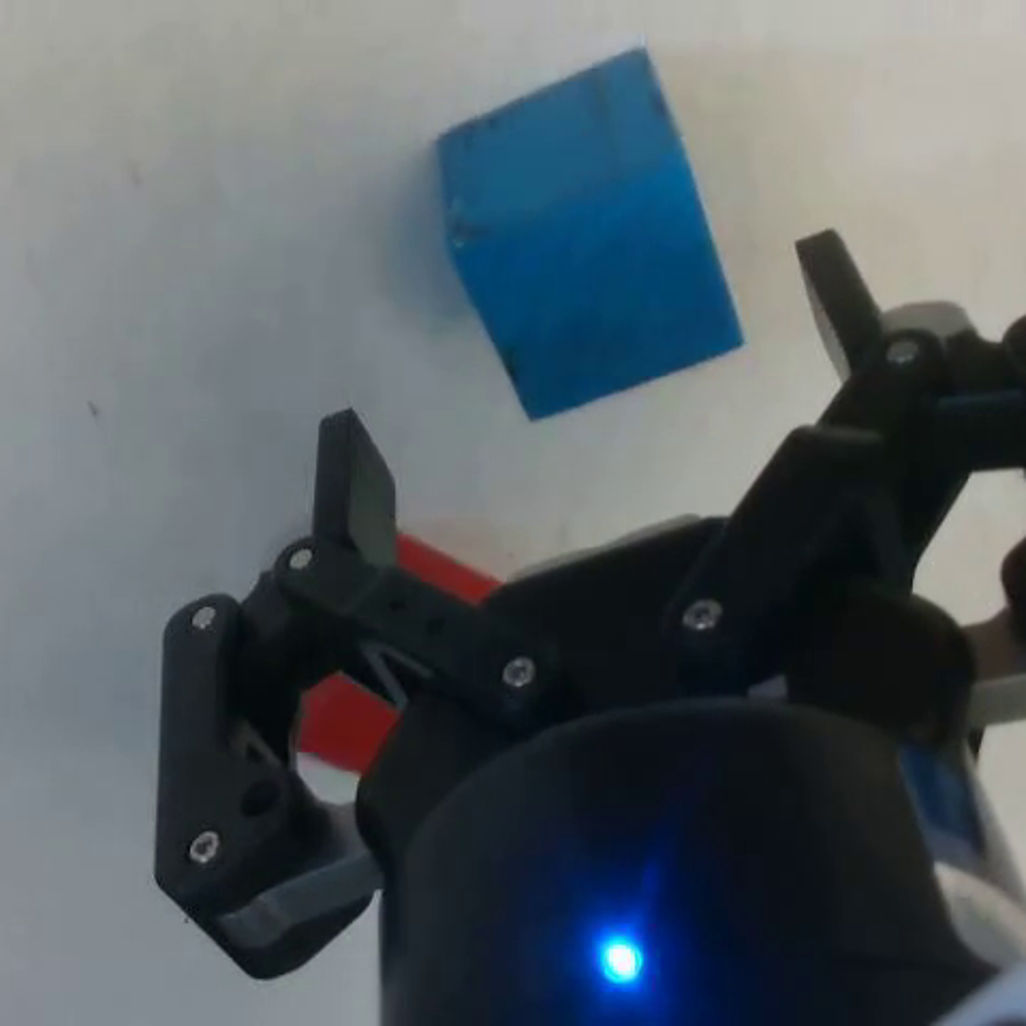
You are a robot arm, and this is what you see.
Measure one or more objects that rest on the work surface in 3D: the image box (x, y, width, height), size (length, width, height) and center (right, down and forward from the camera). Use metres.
blue cube: [438, 51, 304, 368]; [0.048, 0.048, 0.052]; [0.015, -0.061, 0.284] m

